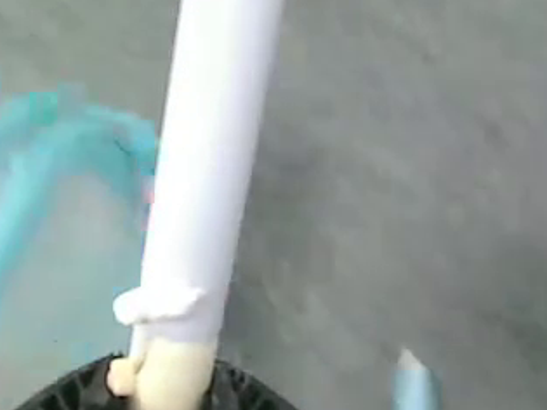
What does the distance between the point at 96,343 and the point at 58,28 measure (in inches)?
8.75

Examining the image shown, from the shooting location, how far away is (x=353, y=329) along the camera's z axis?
0.40 m

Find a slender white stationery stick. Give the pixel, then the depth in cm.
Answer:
[223, 70], 10.8 cm

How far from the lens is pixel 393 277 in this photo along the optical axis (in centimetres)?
41.7

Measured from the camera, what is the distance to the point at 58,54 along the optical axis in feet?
1.52

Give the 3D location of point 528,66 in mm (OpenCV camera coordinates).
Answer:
(146, -79, 472)

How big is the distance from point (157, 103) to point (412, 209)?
0.16 meters

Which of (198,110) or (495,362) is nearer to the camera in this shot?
(198,110)

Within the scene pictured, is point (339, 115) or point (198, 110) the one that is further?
point (339, 115)

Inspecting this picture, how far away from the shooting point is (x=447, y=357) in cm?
40.2

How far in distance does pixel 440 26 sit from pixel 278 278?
18.3 centimetres

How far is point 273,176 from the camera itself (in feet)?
1.43

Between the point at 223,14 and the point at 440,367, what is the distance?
325mm

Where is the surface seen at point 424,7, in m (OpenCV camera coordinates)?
(0.088, -0.115, 0.480)

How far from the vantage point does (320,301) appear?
1.335ft

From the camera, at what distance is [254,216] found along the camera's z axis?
425mm

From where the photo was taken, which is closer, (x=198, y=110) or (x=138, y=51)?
(x=198, y=110)

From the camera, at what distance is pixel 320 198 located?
431 millimetres
